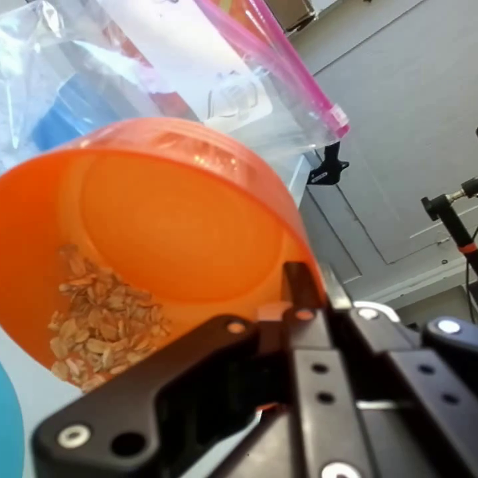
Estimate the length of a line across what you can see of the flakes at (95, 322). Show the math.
Actual size ≈ 4.6 cm
Opposite edges: (60, 378), (122, 281)
Apparent size = √((122 − 60)² + (378 − 281)²) = 115 px
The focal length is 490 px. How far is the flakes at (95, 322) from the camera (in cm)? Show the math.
Depth = focal length × actual size ÷ apparent size = 490 × 4.6 ÷ 115 = 19.6 cm
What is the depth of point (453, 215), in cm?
79.3
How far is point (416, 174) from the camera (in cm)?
136.1
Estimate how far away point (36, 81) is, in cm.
34.2
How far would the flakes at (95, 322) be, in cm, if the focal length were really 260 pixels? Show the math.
Depth = focal length × actual size ÷ apparent size = 260 × 4.6 ÷ 115 = 10.4 cm
